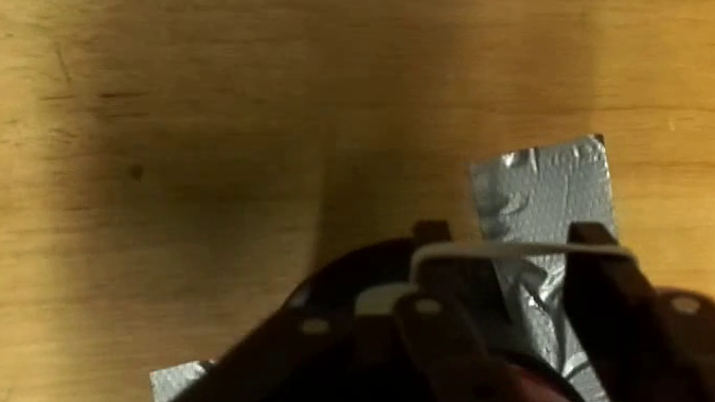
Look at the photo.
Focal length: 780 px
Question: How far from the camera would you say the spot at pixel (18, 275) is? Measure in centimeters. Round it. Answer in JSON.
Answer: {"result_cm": 24}

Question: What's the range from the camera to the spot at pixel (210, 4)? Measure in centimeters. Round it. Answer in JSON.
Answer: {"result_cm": 23}

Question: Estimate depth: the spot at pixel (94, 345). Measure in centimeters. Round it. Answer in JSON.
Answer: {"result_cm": 25}

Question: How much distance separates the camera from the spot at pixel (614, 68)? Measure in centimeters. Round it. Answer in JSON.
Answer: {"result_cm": 25}

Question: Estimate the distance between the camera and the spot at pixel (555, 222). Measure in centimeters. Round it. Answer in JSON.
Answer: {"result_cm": 26}

